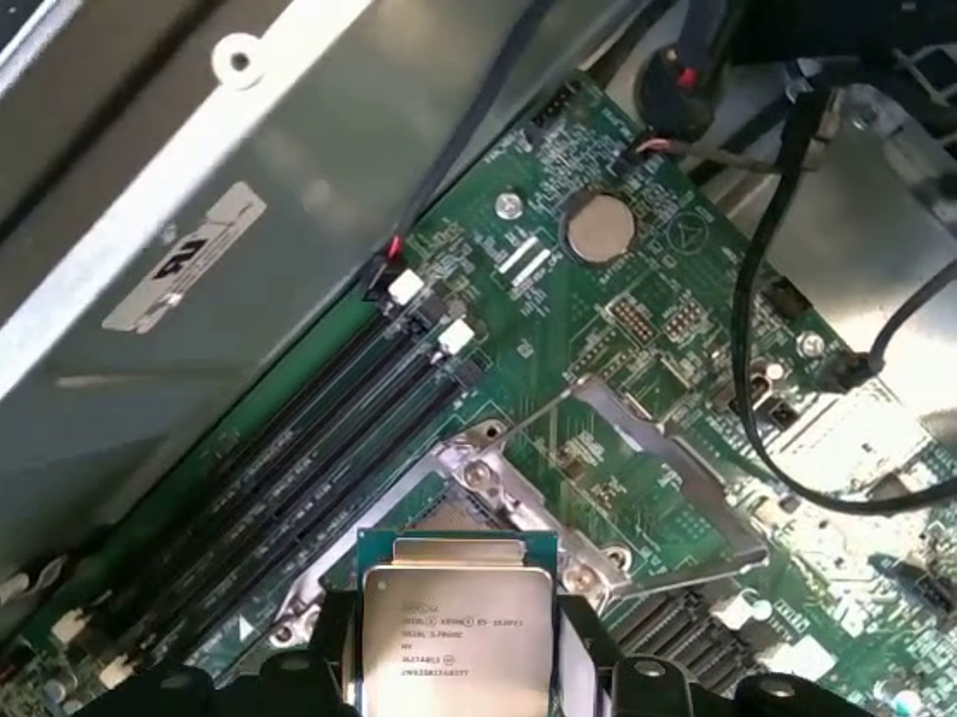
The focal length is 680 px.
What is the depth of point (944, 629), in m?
0.212
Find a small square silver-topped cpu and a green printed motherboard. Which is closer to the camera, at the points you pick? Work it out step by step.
Small square silver-topped cpu: at (457, 633), depth ~ 14.0 cm
Green printed motherboard: at (540, 300), depth ~ 21.1 cm
Compare the depths: 14.0 < 21.1
Answer: small square silver-topped cpu
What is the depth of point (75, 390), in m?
0.113
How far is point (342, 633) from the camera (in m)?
0.125
